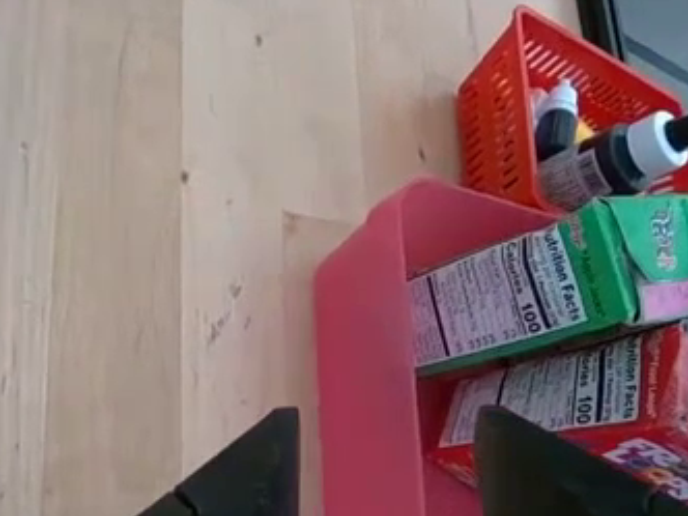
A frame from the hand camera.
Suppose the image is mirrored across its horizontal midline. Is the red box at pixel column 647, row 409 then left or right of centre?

Right.

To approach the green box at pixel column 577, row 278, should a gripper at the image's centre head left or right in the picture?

Right.

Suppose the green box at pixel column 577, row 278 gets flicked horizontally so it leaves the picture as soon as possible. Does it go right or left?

Right.

